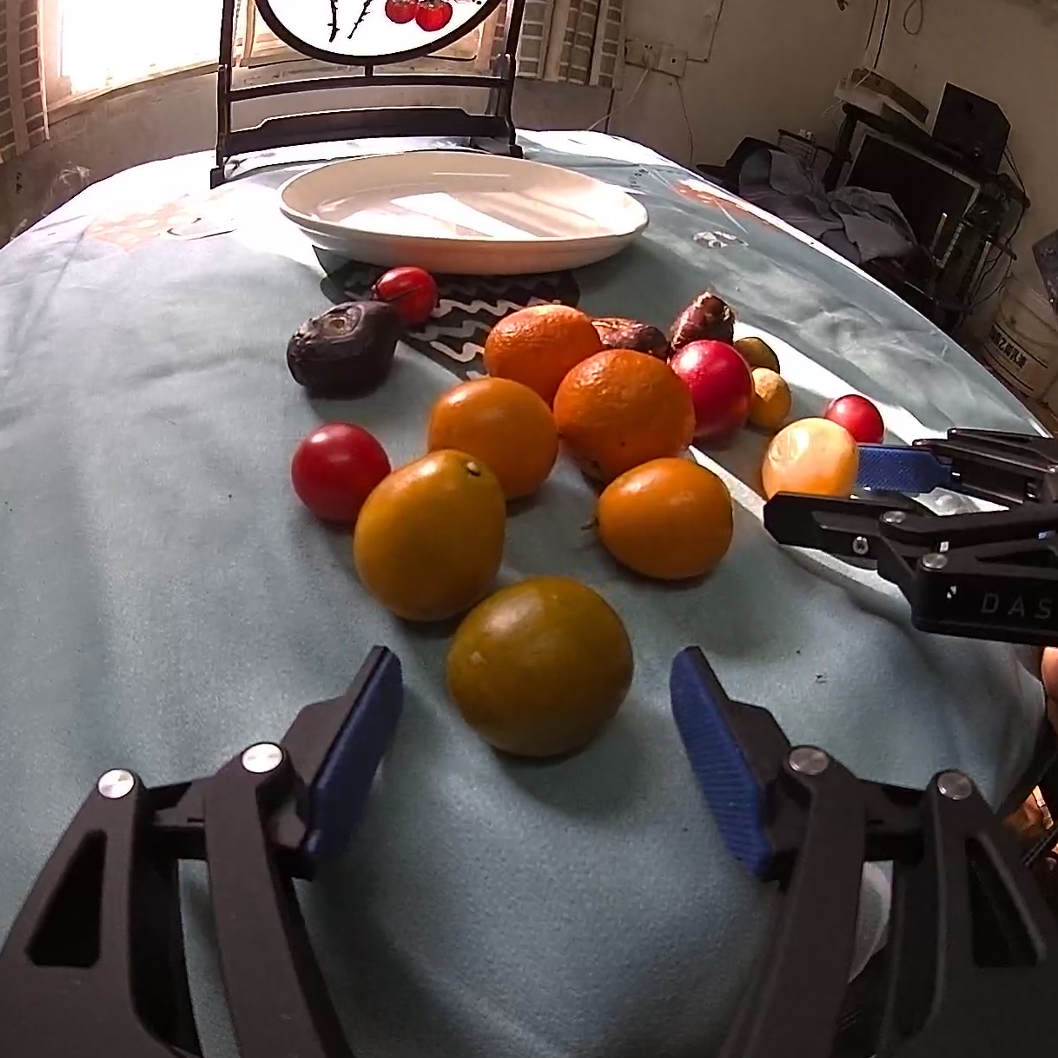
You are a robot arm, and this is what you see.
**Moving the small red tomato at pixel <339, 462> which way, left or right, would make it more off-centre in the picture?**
Left.

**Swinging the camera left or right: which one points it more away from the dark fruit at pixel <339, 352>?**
Right.

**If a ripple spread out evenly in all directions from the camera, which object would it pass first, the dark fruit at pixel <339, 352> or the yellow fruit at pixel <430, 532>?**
The yellow fruit.

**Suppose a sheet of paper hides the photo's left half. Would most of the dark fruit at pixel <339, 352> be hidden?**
Yes.

